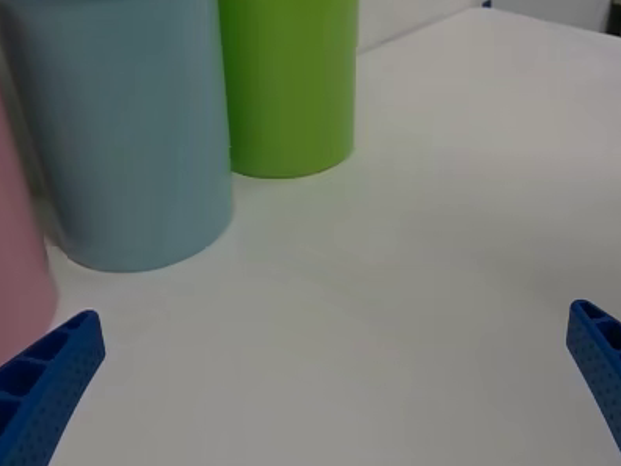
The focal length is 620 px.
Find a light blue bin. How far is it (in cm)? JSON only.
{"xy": [116, 76], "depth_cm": 39.9}
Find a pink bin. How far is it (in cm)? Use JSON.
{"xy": [10, 289], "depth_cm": 38.4}
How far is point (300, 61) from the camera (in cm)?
53.9
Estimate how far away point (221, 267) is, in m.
0.486
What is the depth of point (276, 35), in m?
0.520
